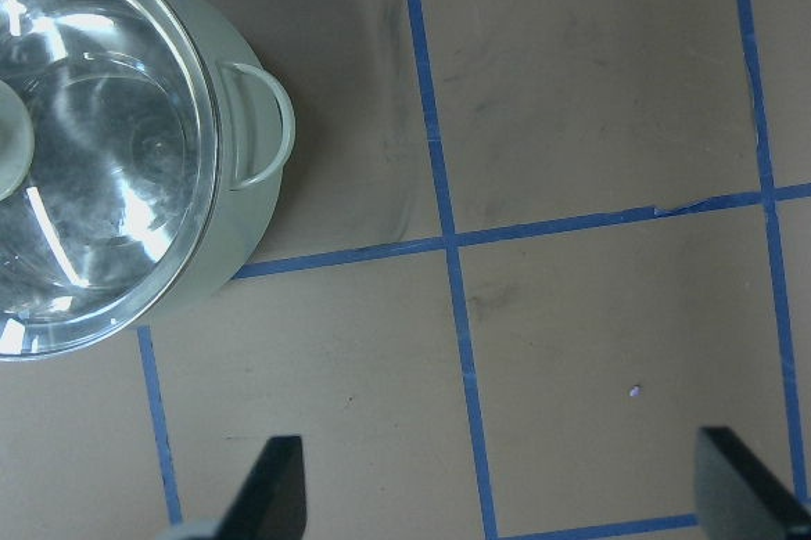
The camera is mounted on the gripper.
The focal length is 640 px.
[request] In the left-right direction, how far is the pot seen at column 149, row 128 from the fingers?
[reply] Left by 21.4 centimeters.
[request] would 50 centimeters of forward travel leave the gripper short of the pot seen at column 149, row 128
[reply] No.
